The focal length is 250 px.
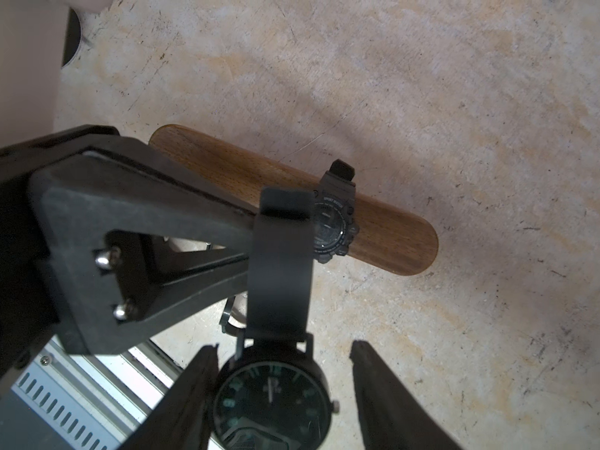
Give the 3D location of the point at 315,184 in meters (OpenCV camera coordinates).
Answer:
(0.012, -0.031, 0.206)

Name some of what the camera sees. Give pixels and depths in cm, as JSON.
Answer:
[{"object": "stand", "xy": [387, 237], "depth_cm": 21.3}, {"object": "round-faced black watch", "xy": [272, 405], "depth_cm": 7.8}, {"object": "black sport watch", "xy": [333, 226], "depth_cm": 19.3}]

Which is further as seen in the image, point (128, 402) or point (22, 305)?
point (128, 402)

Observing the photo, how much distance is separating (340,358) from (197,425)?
0.807 ft

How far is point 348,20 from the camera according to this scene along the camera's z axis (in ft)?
0.984

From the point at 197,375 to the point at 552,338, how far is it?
39.1cm

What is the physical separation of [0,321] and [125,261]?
0.109 feet

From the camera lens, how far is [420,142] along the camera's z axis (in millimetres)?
301

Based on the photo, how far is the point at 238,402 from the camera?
3.02 inches

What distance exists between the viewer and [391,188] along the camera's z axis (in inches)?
11.76

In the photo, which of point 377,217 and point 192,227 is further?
point 377,217

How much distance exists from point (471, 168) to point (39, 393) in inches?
21.88

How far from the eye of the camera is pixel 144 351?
284 millimetres

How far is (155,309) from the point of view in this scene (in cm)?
9.2

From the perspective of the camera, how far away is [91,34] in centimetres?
28.8

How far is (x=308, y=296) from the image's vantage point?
79 millimetres

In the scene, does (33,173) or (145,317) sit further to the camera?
(145,317)

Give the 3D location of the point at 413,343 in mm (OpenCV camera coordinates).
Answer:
(126, 124, 296)
